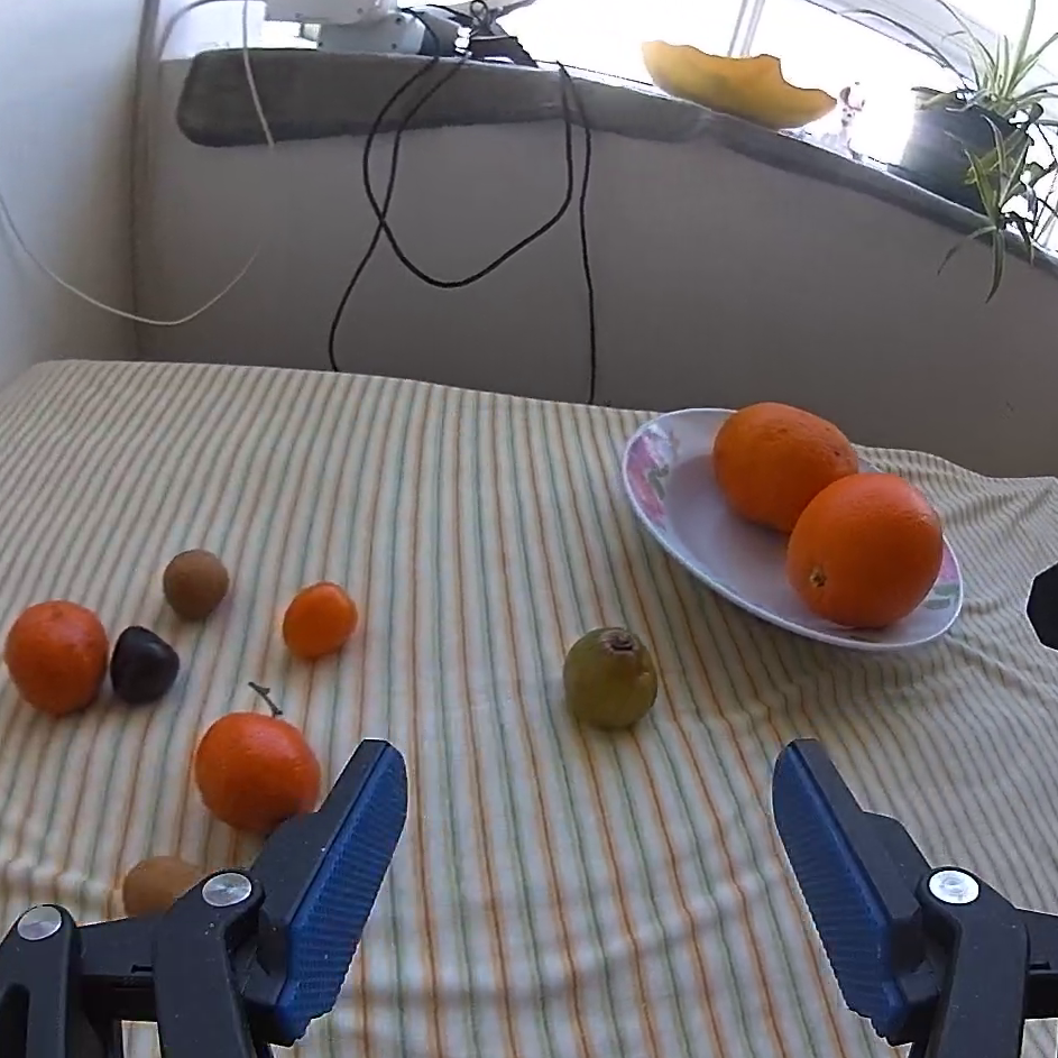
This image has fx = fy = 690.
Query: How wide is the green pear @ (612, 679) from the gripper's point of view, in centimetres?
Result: Approx. 3.1 cm.
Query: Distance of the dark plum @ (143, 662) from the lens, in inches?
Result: Approx. 7.5 in.
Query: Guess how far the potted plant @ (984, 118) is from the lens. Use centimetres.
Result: Approx. 44.1 cm.
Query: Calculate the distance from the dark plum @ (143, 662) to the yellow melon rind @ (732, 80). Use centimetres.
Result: Approx. 55.3 cm.
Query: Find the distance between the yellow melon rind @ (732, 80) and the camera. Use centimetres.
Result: Approx. 44.0 cm.
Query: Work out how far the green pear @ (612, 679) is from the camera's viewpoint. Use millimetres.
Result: Approx. 224 mm.
